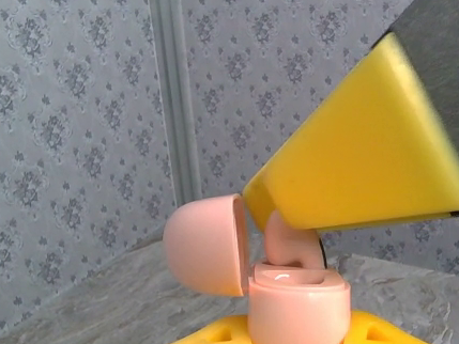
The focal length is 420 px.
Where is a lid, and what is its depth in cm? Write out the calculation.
Position in the image: (207, 245)
Edge pixels: (202, 200), (209, 292)
Size in pixels = √((209 - 202)² + (292 - 200)²) = 92 px
Actual size ≈ 2.3 cm
Depth = focal length × actual size / size in pixels = 420 × 2.3 / 92 = 10.5 cm
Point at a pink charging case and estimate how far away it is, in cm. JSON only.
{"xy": [294, 340], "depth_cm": 8.2}
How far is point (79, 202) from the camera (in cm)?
65.9
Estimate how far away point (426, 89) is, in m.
0.075
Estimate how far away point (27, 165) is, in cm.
57.3
